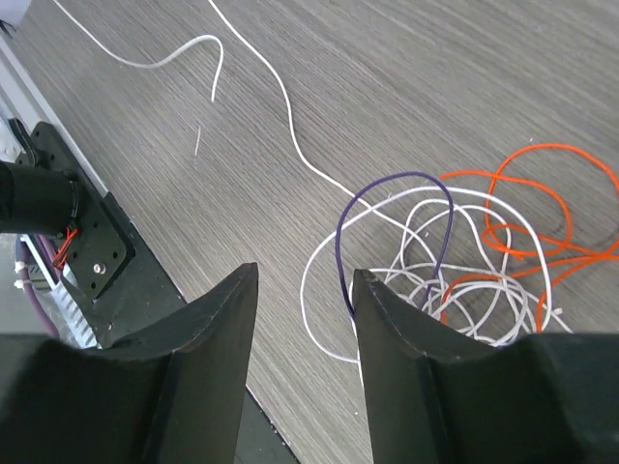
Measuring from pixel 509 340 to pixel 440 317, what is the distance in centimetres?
3.8

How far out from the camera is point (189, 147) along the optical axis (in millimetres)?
317

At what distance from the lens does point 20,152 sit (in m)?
0.40

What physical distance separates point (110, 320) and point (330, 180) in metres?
0.24

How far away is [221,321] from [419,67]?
21.4 centimetres

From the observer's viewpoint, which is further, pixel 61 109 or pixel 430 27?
pixel 61 109

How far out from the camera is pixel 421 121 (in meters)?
0.24

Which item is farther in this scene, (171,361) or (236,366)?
(236,366)

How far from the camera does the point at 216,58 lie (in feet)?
1.02

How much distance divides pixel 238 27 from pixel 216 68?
3.6 centimetres

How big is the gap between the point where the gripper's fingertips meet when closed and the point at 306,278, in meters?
0.12

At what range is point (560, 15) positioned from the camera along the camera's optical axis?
20.8 cm

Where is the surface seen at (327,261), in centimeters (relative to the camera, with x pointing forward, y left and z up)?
(25.9, -1.1, -2.0)

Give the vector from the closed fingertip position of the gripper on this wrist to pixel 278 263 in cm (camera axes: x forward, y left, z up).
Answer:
(12.6, 2.1, -0.5)

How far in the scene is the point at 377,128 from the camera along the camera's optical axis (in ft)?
0.82

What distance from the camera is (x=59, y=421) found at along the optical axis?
0.04 metres

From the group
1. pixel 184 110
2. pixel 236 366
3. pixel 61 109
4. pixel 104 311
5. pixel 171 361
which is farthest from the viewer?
pixel 61 109

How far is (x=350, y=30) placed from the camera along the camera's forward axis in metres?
0.26

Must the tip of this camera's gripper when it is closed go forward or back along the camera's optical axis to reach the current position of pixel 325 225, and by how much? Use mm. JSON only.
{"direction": "forward", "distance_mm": 112}

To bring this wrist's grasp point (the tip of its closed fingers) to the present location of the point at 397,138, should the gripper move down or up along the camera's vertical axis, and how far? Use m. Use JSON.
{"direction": "up", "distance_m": 0.078}

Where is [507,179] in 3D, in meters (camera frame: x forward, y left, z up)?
(0.215, -0.112, 0.030)

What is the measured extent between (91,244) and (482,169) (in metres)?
0.33

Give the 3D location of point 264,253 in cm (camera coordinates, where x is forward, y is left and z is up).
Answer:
(28.0, 3.4, -1.6)

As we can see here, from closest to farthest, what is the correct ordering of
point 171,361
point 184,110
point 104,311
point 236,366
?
point 171,361 → point 236,366 → point 184,110 → point 104,311

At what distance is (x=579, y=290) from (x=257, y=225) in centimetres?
20.4

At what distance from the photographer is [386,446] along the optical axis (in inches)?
3.53

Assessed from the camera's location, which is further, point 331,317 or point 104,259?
point 104,259
